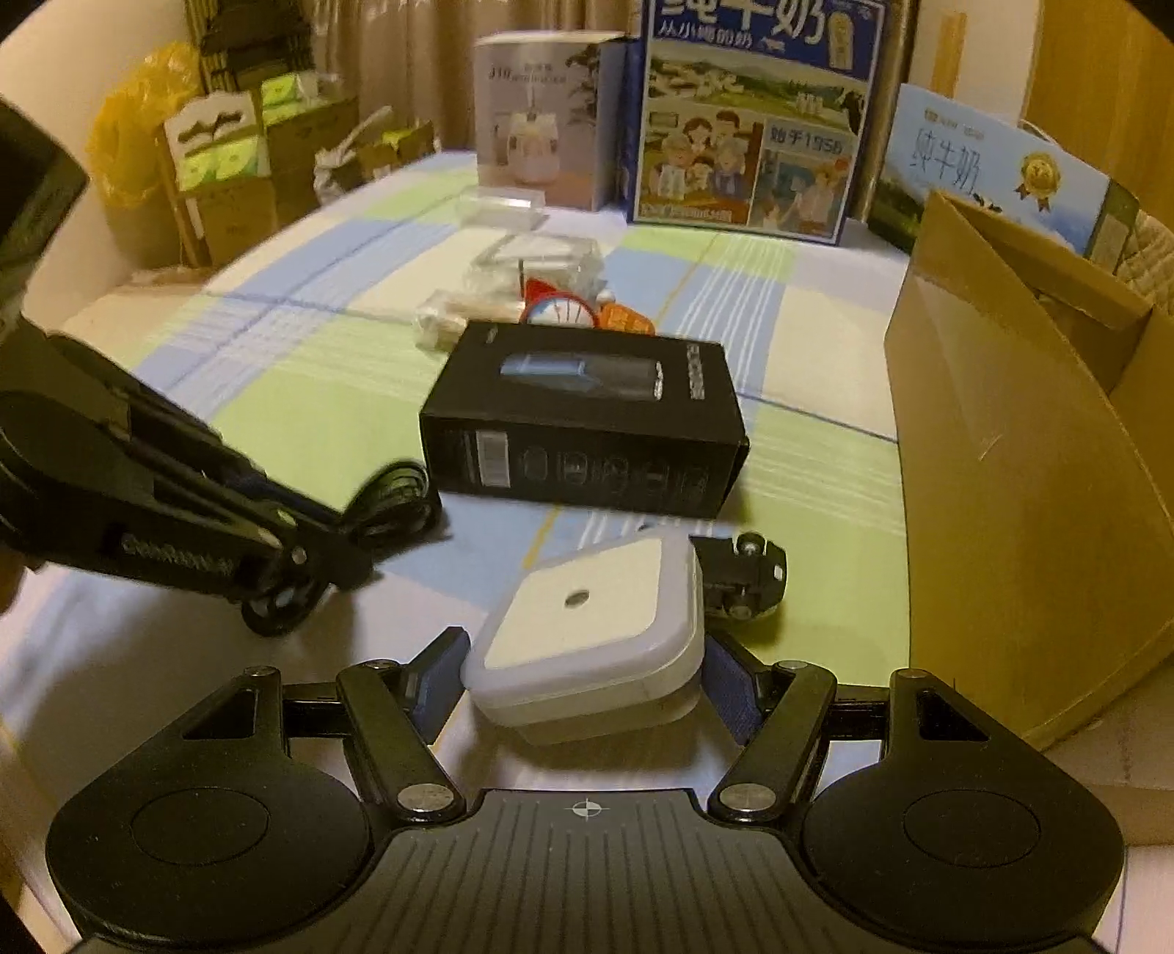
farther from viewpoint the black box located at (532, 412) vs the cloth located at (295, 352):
the cloth
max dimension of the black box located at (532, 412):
124 mm
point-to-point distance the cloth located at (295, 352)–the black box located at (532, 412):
207 mm
